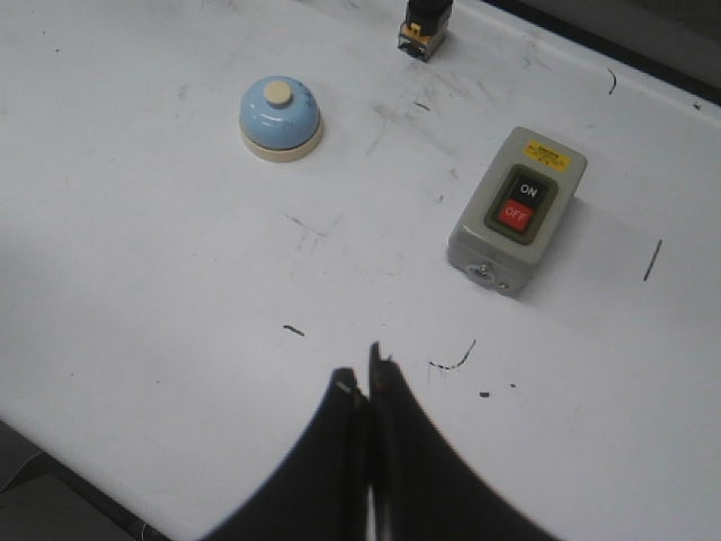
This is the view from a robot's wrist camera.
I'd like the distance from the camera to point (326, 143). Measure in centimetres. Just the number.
43.0

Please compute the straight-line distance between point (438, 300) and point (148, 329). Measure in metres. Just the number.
0.194

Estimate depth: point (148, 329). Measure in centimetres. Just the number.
36.2

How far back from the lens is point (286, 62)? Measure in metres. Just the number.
0.461

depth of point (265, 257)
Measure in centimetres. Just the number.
38.8

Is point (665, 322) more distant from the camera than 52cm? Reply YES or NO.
NO

